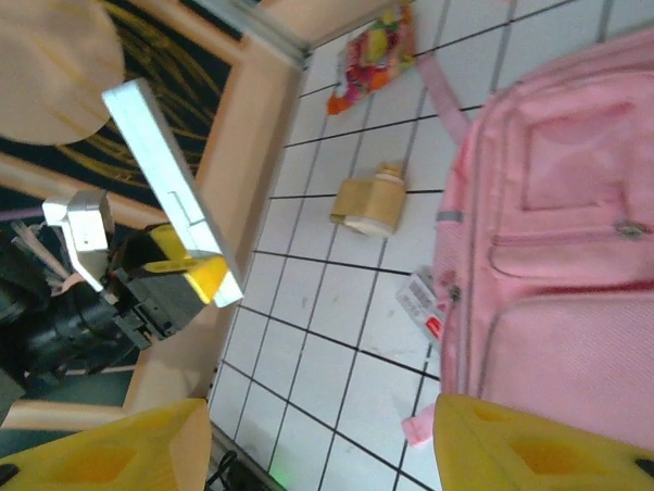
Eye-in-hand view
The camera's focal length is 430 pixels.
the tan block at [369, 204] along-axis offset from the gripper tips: 16 inches
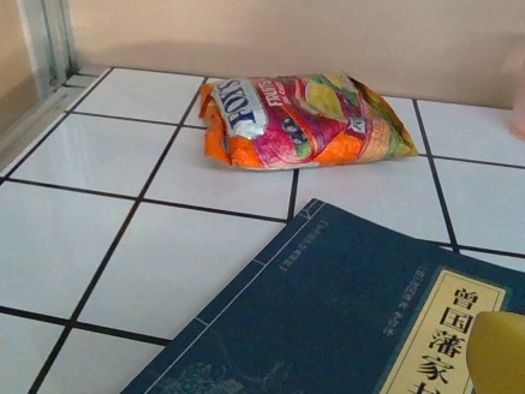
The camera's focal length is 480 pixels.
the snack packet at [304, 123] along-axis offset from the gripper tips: 10 inches
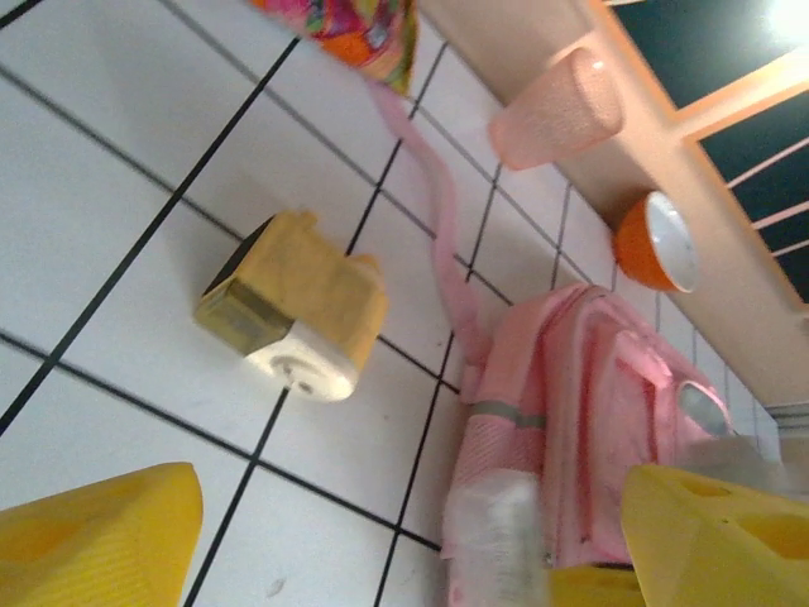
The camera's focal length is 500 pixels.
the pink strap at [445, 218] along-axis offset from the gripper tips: 12 inches
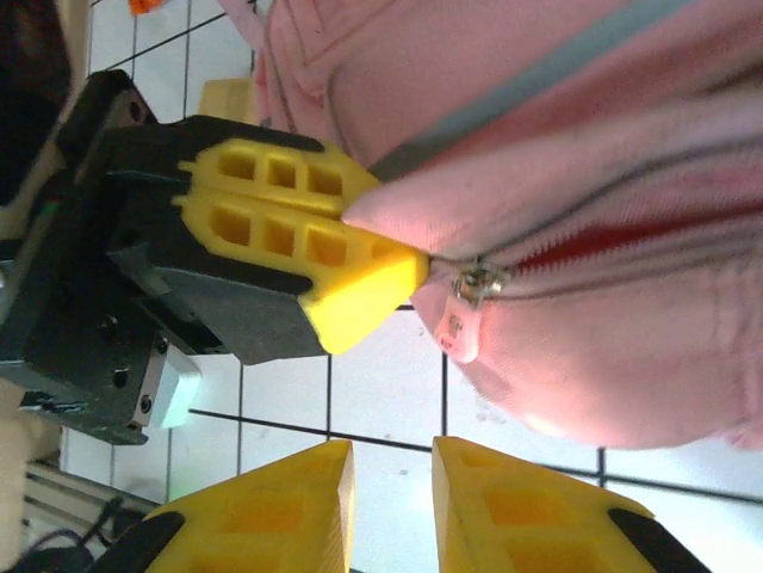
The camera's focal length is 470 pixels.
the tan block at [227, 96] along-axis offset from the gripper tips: 14 inches
